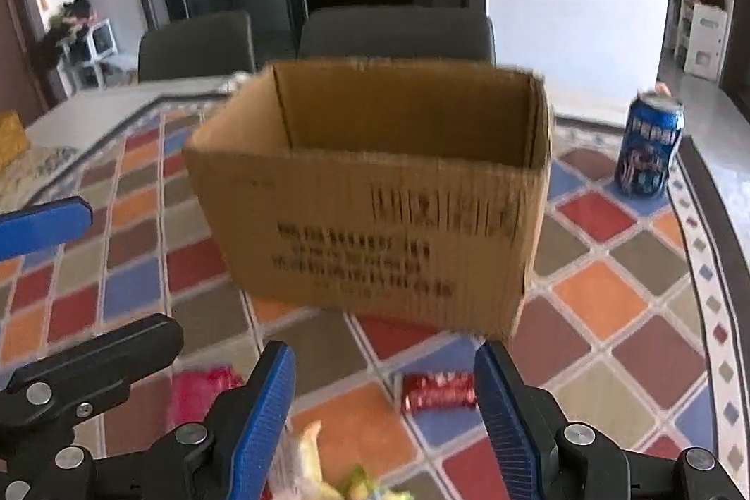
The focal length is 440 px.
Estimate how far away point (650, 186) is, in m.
0.40
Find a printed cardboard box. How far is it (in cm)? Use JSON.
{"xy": [378, 185], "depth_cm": 23.6}
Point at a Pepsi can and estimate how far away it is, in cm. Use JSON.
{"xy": [651, 148], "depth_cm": 37.1}
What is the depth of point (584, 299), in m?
0.33
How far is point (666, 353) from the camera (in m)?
0.28
